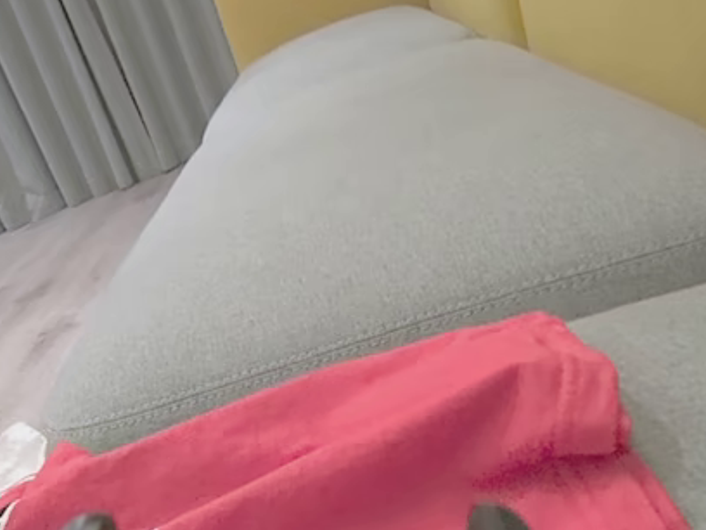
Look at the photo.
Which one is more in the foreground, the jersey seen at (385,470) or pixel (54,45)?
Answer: Should be the jersey seen at (385,470).
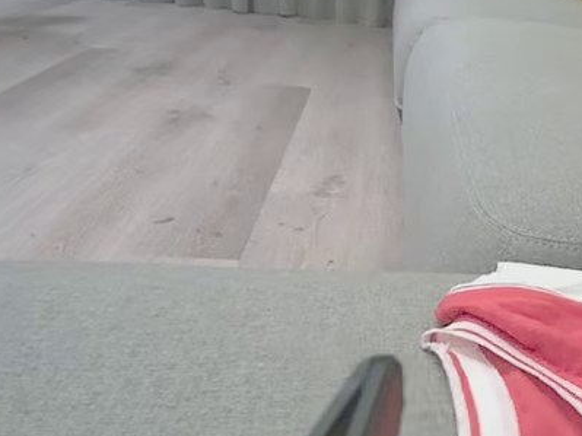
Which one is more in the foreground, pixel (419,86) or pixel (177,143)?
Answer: Should be pixel (419,86).
